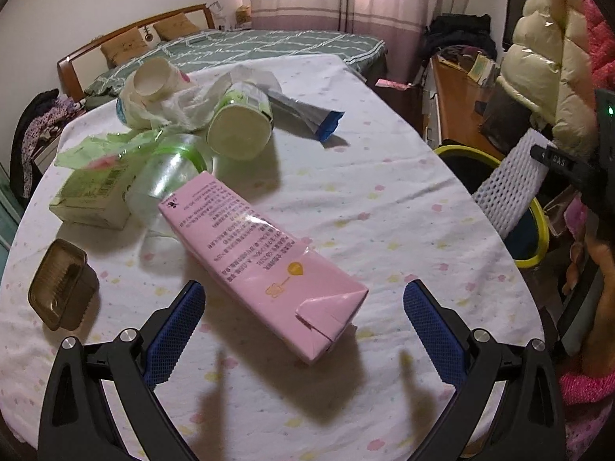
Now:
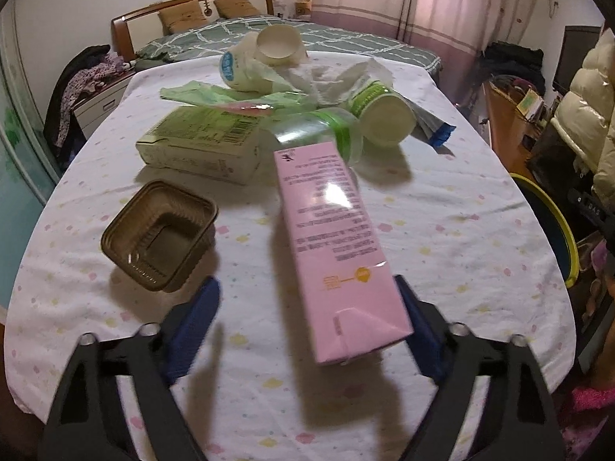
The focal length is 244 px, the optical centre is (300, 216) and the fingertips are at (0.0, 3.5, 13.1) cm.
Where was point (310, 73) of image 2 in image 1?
[177, 101]
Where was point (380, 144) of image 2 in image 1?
[239, 158]
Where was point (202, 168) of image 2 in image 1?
[91, 220]
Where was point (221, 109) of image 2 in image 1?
[92, 167]
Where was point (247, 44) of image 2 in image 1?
[128, 86]
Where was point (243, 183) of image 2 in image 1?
[120, 228]
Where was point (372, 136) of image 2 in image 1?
[227, 153]
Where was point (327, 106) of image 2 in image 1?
[194, 131]
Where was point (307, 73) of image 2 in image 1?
[174, 102]
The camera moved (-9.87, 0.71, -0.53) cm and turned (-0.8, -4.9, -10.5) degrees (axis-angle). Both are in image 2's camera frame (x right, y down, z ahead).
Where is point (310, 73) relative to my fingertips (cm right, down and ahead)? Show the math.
Same point in image 1: (177, 101)
Lens distortion: too large to triangulate
Estimated depth ≈ 23.4 cm
Right of the camera ≈ 1.1 cm
Down from the camera ≈ -15.7 cm
Offset = (right, down, depth) - fingertips = (1.1, -15.7, 23.4) - (0.0, 3.5, 13.1) = (1.1, -19.2, 10.3) cm
Between the fingers? no
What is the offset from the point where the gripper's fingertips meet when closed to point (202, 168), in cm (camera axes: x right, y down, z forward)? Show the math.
Same point in image 1: (91, 220)
Lens distortion: too large to triangulate
Estimated depth ≈ 18.8 cm
Right of the camera ≈ -8.1 cm
Down from the camera ≈ -4.0 cm
Offset = (right, down, depth) - fingertips = (-8.1, -4.0, 18.8) - (0.0, 3.5, 13.1) = (-8.1, -7.5, 5.7) cm
Between the fingers? no
